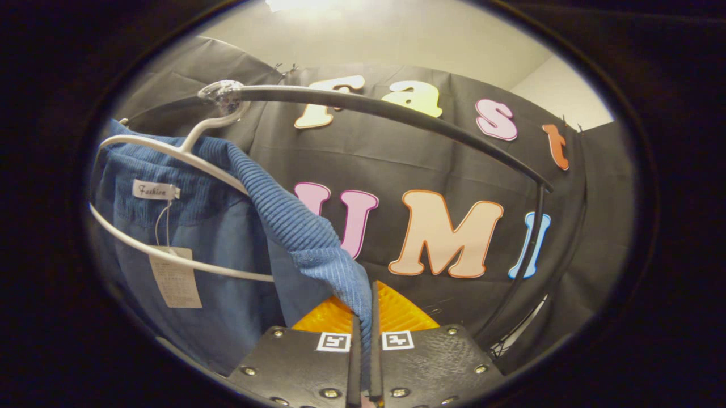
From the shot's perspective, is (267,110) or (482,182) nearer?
(482,182)

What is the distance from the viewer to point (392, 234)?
1.825 ft

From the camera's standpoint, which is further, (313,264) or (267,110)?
(267,110)

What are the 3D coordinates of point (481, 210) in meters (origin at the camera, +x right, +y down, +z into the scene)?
(0.379, 0.006, 0.499)

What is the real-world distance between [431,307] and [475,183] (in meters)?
0.516

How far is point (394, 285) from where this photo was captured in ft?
1.843

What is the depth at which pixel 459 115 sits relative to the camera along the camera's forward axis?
539 mm

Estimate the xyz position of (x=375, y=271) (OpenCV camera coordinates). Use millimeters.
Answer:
(38, 240, 573)

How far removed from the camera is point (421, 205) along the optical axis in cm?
52.3

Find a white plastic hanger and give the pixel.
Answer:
(169,149)

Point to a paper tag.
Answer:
[176, 277]

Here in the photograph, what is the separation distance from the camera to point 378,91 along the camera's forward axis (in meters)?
0.610

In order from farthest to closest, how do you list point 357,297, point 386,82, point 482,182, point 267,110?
point 267,110, point 386,82, point 482,182, point 357,297

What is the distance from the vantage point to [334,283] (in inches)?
3.76

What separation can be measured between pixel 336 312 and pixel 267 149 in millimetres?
789

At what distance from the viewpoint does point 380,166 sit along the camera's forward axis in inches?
22.35

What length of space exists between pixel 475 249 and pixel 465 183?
0.828 ft

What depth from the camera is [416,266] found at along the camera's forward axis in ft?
1.791

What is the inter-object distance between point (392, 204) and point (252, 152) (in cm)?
65.8
